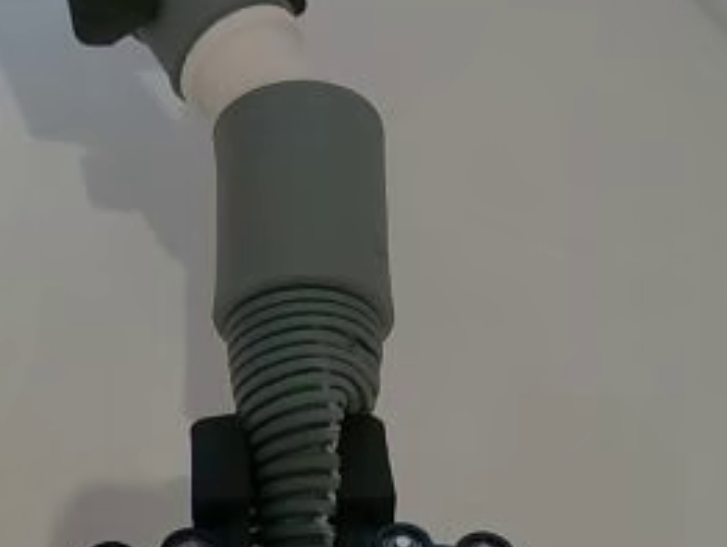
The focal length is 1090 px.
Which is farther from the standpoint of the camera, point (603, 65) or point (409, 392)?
point (603, 65)

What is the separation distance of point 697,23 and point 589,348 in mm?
250

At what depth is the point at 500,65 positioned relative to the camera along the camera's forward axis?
467 millimetres

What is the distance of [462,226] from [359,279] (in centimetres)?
21.1

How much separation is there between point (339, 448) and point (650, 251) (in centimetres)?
27.0

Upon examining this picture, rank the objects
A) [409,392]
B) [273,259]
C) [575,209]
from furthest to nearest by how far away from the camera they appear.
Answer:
[575,209]
[409,392]
[273,259]

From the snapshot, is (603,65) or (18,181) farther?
(603,65)

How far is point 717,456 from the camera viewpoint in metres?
0.352

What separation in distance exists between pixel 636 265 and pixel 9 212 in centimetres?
22.0

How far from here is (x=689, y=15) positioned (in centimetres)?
55.2

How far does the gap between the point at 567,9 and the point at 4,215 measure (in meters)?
0.299

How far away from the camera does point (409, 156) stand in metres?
0.406

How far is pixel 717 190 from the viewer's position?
17.95 inches

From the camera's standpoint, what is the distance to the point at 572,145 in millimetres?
443

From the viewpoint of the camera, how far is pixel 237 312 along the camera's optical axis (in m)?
0.177

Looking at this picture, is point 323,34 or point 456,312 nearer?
point 456,312

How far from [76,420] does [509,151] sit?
21.3 centimetres

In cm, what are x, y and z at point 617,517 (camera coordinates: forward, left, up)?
(32.3, -7.3, -7.1)

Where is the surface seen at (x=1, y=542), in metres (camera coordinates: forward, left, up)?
(0.252, 0.087, -0.065)

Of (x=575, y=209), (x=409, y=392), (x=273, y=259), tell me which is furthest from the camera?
(x=575, y=209)

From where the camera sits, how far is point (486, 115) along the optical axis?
1.442 ft

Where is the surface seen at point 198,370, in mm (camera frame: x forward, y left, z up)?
(307, 47, -28)

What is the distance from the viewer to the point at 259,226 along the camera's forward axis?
0.181 meters
